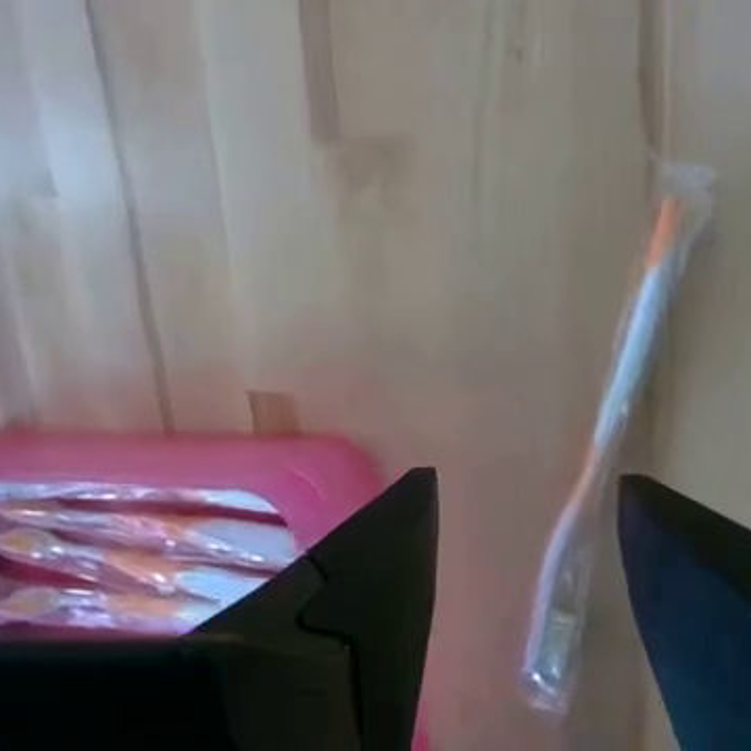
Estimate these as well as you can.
What forward advance puts the fingertips level with the toothbrush located at (x=685, y=209)? Tell me briefly. -> 11.8 centimetres from the fingertips.
Lateral shift needed to align the end effector with the toothbrush located at (x=685, y=209)? Tell me briefly. -> 5.7 centimetres to the right, approximately.
My hand camera: how far up or down to the toothbrush located at (x=685, y=209) from my aim? Answer in a sentence. -> I'd say 3.4 centimetres up.
